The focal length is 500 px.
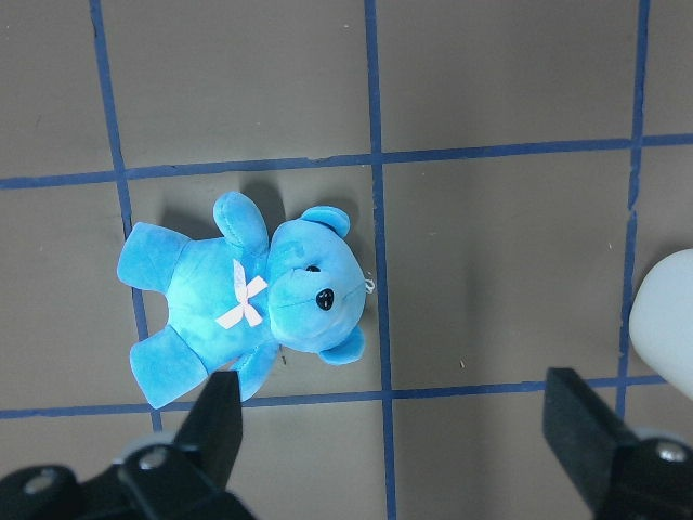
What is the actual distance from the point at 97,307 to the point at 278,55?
0.950ft

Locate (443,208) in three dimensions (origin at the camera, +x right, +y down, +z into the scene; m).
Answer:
(0.086, -0.047, 0.465)

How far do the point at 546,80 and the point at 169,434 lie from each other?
0.488 metres

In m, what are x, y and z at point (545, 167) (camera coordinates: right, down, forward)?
(0.179, -0.084, 0.461)

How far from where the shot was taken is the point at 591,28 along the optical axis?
444 mm

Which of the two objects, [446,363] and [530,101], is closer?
[530,101]

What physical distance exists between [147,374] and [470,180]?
325 millimetres

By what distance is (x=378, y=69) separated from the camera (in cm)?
44.8

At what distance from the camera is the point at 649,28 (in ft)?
1.461

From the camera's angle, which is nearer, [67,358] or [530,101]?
[530,101]

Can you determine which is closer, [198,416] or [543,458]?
[198,416]

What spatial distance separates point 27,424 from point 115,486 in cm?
48.8

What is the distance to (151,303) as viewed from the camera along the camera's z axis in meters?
0.476

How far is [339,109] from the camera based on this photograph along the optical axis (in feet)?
1.484

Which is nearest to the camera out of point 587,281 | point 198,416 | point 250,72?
point 198,416

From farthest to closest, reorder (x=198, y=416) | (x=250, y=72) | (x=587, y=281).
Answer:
(x=587, y=281)
(x=250, y=72)
(x=198, y=416)

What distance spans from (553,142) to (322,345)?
27.8 centimetres

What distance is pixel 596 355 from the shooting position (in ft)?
1.596

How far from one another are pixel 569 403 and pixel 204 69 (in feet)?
1.388

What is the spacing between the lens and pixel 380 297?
1.563 feet

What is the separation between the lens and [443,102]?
0.452 meters

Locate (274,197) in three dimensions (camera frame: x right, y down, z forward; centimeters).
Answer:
(-7.1, -5.7, 46.2)

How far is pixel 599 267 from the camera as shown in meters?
0.475
